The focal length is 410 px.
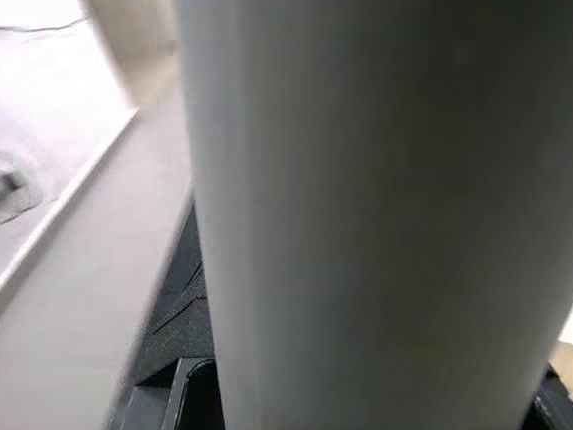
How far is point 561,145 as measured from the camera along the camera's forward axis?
4.4cm

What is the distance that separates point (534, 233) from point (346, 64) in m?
0.03

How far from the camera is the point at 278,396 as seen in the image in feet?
0.20

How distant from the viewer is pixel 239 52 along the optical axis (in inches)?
1.81

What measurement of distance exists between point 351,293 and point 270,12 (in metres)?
0.03

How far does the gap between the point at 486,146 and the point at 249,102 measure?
0.03m

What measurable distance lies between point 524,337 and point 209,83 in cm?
5.2

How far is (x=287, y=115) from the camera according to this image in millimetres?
46

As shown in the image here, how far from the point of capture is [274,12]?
42 millimetres

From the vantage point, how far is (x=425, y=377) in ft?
0.18

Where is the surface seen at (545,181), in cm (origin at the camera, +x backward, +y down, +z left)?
(-4.5, -0.4, -2.9)

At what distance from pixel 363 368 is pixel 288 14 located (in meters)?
0.04

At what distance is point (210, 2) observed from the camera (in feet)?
0.14

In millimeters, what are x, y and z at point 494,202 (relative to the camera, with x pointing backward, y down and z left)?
(-46, -1, -24)

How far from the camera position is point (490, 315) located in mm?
50

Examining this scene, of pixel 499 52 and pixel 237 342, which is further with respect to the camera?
pixel 237 342

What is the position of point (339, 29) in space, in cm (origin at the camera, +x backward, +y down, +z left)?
(-4.2, -1.9, -0.6)

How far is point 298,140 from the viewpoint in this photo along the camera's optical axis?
47 mm

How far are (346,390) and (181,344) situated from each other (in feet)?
0.10
